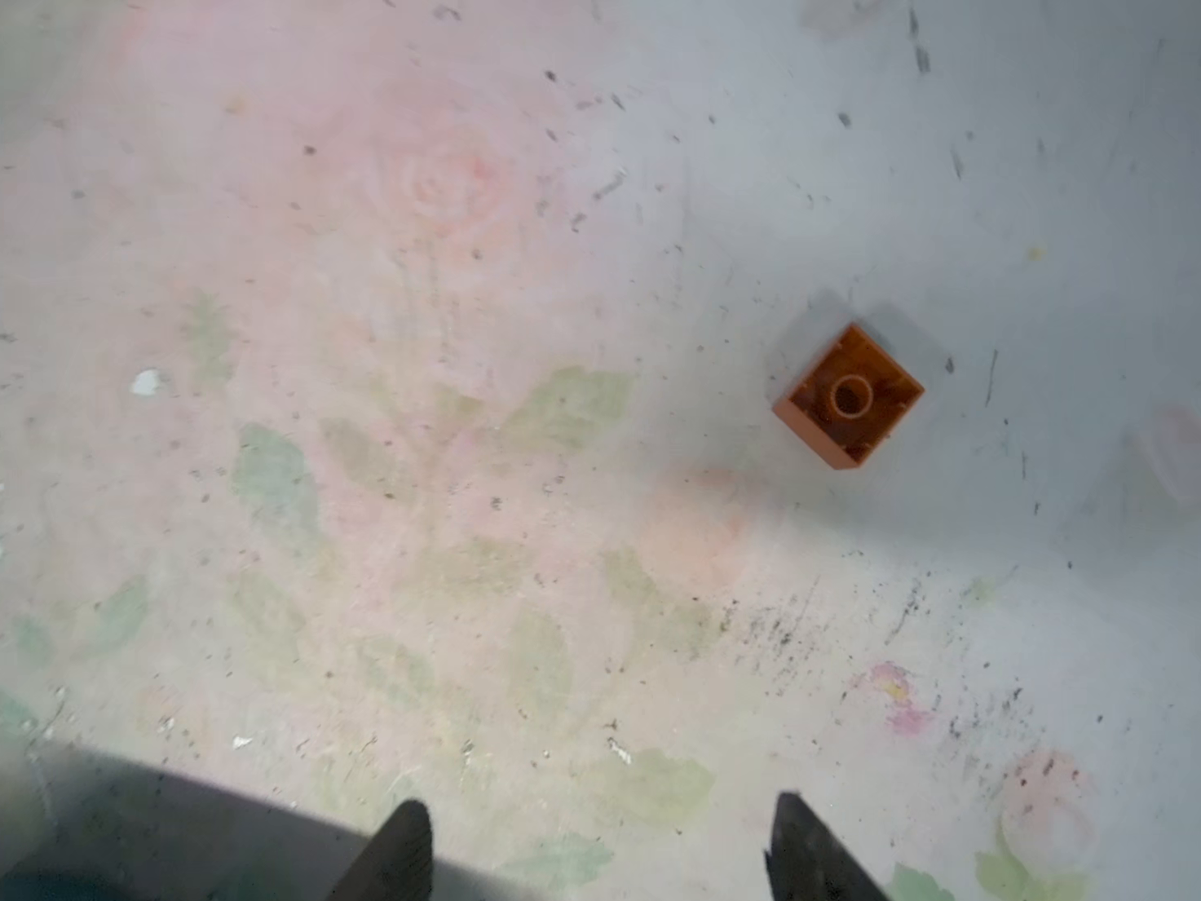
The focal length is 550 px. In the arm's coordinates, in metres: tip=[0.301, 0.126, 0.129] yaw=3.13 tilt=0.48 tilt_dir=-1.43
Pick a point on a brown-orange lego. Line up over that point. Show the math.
Brown-orange lego: pixel (852, 395)
Spot straight below the gripper: (608, 655)
Gap right in the image ≈ 0.083 m
Gap up in the image ≈ 0.089 m
Image right, in the arm's axes = (cos(yaw), sin(yaw)) = (cos(3.13), sin(3.13)) = (-1.000, 0.012)
Image up, in the arm's axes = (-sin(yaw), cos(yaw)) = (-0.012, -1.000)
Move = gap right * image right + gap up * image up = 0.083 * (-1.000, 0.012) + 0.089 * (-0.012, -1.000) = (-0.084, -0.088) m
Goal = tip + move = (0.301, 0.126) + (-0.084, -0.088) = (0.217, 0.038) m
Distance to move = sqrt((-0.084)^2 + (-0.088)^2) = 0.122 m
Lined up already (within 0.02 m)? 0.122 >= 0.02, so no
